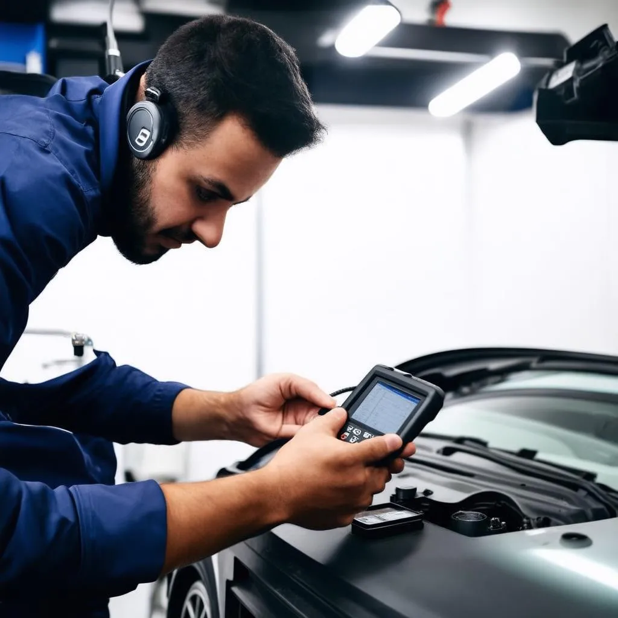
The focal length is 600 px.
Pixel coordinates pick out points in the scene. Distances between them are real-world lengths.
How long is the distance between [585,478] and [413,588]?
1.96ft

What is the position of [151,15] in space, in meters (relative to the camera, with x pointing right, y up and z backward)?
(-0.70, 1.29, -2.64)

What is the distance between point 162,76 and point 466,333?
3.24 meters

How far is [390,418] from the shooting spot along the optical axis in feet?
3.03

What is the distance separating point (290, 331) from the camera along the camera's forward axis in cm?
347

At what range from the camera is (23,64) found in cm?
262

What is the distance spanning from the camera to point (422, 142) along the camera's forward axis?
12.7 feet

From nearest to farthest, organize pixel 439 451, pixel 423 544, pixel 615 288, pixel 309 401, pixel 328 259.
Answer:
pixel 423 544 < pixel 309 401 < pixel 439 451 < pixel 615 288 < pixel 328 259

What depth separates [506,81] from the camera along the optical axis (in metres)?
3.08

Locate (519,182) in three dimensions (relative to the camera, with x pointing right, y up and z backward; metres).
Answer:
(1.26, 0.76, -3.59)

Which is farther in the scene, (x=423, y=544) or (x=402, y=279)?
(x=402, y=279)

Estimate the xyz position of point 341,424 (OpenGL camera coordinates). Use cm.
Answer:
(5, -18, -92)

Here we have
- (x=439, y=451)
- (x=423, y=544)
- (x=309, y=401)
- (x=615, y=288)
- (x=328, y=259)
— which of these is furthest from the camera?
(x=328, y=259)

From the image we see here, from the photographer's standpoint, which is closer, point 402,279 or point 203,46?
point 203,46

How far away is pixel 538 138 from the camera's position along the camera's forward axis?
3.41 metres

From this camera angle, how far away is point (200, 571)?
1233 mm

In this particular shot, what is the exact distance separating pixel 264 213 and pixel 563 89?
246cm

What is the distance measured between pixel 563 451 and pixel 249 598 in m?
0.76

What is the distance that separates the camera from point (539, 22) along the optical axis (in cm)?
359

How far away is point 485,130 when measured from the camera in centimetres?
387

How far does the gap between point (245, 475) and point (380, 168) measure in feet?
10.6

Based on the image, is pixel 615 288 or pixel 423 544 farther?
pixel 615 288

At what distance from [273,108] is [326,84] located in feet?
7.33
